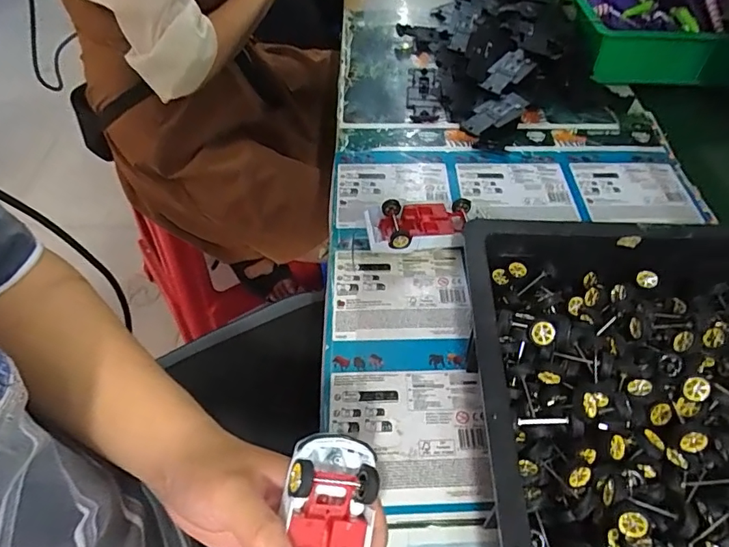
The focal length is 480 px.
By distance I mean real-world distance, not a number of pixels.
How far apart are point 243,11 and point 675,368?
2.292 ft

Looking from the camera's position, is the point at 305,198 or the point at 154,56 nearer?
the point at 154,56

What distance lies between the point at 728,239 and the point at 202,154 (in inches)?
28.52

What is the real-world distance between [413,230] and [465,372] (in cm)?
15.0

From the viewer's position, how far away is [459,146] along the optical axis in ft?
2.017

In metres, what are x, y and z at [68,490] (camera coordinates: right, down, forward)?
(-0.173, 0.128, 0.292)

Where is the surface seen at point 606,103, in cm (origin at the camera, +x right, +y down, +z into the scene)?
(35.2, -24.7, 67.5)

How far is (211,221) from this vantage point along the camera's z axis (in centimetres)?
83.2

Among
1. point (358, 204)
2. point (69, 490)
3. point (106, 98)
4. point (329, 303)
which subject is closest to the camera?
point (69, 490)

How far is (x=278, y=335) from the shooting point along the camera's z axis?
59.3 centimetres

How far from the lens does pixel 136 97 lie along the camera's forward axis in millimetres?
730

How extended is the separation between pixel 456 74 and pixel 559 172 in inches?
8.45

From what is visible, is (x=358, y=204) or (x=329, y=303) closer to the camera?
(x=329, y=303)

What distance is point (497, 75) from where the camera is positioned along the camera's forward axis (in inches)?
25.88

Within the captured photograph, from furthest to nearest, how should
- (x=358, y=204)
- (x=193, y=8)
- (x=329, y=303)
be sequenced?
(x=193, y=8) → (x=358, y=204) → (x=329, y=303)

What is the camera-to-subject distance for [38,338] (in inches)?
12.58

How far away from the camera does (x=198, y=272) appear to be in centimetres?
109.4

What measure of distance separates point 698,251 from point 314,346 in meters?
0.410

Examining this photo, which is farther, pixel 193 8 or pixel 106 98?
pixel 106 98

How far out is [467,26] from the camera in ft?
2.310

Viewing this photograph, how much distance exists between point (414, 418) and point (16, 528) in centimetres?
26.1

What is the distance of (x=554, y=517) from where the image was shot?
31.8 cm

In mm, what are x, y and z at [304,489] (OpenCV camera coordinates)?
(-33, 122, 272)
